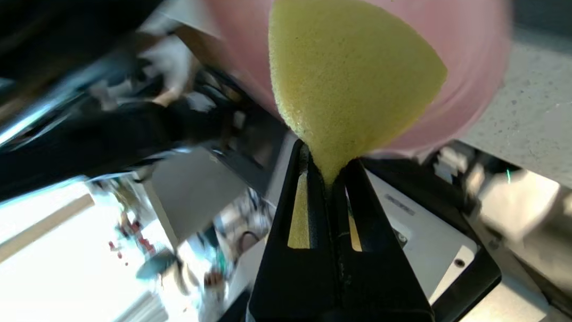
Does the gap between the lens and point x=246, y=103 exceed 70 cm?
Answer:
No
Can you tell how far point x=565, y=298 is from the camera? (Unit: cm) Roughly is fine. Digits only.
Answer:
35
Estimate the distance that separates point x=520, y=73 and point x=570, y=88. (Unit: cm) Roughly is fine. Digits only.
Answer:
3
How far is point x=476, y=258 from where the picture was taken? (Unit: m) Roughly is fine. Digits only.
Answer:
0.40
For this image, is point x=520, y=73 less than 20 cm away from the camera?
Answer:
No
